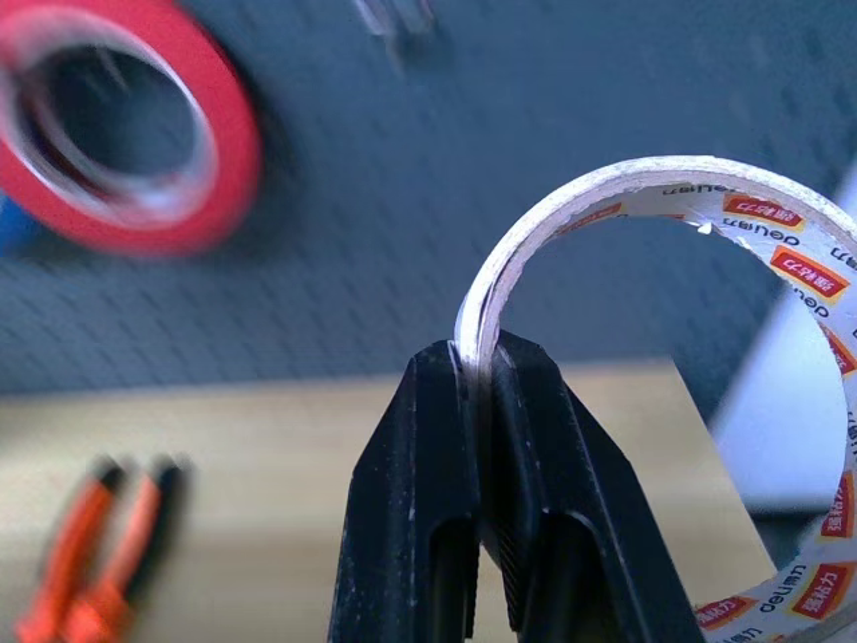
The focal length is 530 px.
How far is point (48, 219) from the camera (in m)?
0.254
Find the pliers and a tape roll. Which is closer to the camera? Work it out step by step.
Pliers: pixel (72, 610), depth ~ 25.9 cm
Tape roll: pixel (774, 217), depth ~ 9.7 cm
Compare the depths: 9.7 < 25.9
Answer: tape roll
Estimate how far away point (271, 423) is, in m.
0.347
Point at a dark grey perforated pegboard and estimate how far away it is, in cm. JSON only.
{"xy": [403, 168], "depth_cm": 27.4}
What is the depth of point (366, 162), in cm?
27.0
